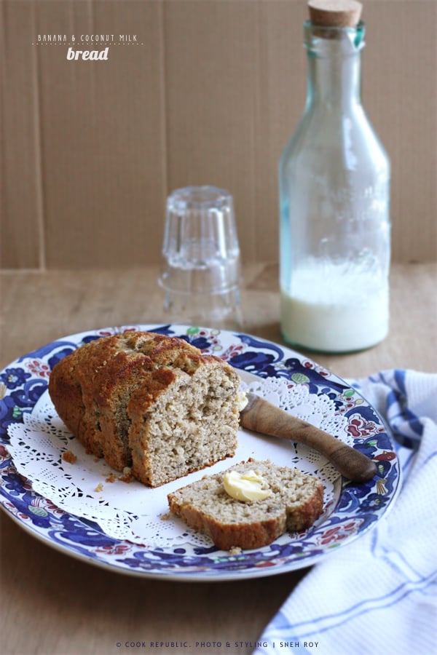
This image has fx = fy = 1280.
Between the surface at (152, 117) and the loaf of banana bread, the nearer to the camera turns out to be the loaf of banana bread.
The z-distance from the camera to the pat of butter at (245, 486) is 32 inches.
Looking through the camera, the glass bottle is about 40 inches away.
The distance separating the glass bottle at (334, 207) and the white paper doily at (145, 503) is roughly 13 inches.
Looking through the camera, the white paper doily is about 33 inches away.
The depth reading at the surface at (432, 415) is 36 inches.
